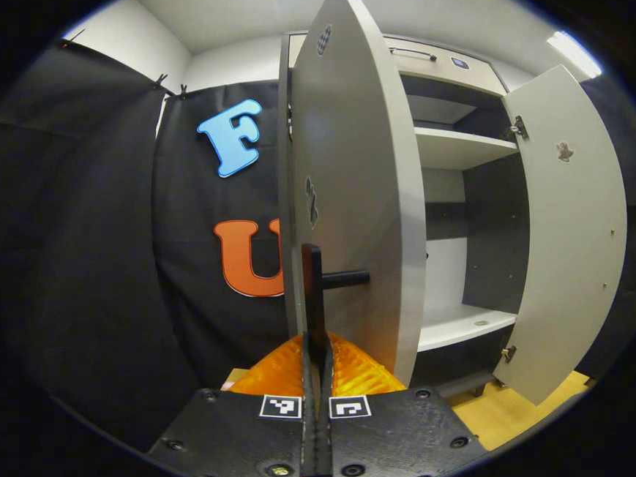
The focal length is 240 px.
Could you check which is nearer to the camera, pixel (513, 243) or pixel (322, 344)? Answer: pixel (322, 344)
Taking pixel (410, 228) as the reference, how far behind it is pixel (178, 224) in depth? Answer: approx. 59.3 centimeters
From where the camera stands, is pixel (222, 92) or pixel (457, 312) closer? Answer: pixel (457, 312)
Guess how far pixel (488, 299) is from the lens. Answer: approx. 48.0 centimeters
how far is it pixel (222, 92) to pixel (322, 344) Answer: approx. 98.6 centimeters
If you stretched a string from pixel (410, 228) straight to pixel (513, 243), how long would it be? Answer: approx. 49.1 centimeters
